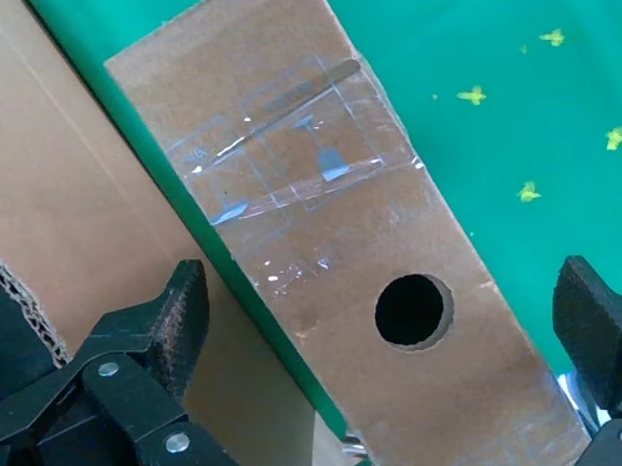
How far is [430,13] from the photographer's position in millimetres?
351

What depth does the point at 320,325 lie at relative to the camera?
0.14 metres

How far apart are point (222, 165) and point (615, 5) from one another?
337 mm

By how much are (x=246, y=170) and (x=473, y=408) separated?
0.280ft

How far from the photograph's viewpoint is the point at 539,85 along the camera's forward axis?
14.22 inches

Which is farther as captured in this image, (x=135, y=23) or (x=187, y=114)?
(x=135, y=23)

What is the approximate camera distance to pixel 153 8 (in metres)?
0.35

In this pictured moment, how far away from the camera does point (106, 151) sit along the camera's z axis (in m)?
0.33

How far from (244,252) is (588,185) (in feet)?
1.06

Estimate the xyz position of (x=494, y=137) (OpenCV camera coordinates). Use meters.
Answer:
(0.127, -0.066, 0.369)

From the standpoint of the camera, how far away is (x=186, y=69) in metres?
0.14

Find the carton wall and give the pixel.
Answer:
(3, 167)

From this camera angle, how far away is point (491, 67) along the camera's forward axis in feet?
1.18

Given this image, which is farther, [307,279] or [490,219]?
[490,219]

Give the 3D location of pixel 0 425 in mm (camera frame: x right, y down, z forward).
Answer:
(-54, 34, 96)

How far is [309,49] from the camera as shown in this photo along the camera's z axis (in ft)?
0.43

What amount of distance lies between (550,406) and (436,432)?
0.03 metres

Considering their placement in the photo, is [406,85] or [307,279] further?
[406,85]
